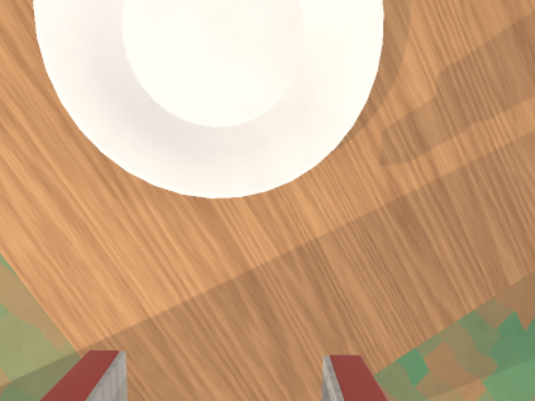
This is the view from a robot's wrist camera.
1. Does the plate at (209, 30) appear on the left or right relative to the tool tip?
left
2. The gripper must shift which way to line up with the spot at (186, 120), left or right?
left
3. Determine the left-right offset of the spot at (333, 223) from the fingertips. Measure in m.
0.055 to the right
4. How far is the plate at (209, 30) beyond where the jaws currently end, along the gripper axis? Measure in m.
0.131
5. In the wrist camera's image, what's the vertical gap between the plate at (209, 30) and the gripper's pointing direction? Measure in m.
0.131 up
